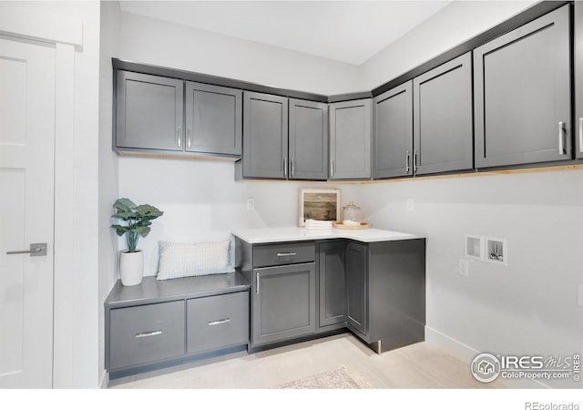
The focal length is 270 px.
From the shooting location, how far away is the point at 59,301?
162 centimetres

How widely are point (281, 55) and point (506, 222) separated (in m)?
2.58

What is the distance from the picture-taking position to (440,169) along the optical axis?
6.37ft

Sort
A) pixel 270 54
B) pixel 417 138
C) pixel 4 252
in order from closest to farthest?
pixel 4 252, pixel 417 138, pixel 270 54

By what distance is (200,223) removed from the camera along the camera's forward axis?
2.58m

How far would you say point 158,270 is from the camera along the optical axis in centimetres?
242

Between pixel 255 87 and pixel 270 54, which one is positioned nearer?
pixel 255 87

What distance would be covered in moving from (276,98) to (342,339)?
7.45 ft

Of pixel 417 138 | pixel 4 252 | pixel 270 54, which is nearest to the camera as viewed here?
pixel 4 252

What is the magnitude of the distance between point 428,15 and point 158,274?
3273 millimetres

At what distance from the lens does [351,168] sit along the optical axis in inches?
104

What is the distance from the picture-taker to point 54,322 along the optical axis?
1614 millimetres

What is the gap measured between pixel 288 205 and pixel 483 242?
1749mm

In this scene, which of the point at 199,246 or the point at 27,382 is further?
the point at 199,246

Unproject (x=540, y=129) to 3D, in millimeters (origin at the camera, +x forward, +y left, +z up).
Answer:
(1412, -1293, 390)

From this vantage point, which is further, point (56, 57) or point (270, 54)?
point (270, 54)

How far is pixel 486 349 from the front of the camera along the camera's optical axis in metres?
1.99

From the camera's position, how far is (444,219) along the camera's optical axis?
89.1 inches

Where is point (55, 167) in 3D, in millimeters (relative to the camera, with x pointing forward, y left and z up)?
(1608, 1397, 223)

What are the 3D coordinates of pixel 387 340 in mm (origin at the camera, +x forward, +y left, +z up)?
(2268, -801, -1127)

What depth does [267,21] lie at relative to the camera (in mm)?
2492

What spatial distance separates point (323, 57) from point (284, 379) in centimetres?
321

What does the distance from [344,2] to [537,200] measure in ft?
6.75
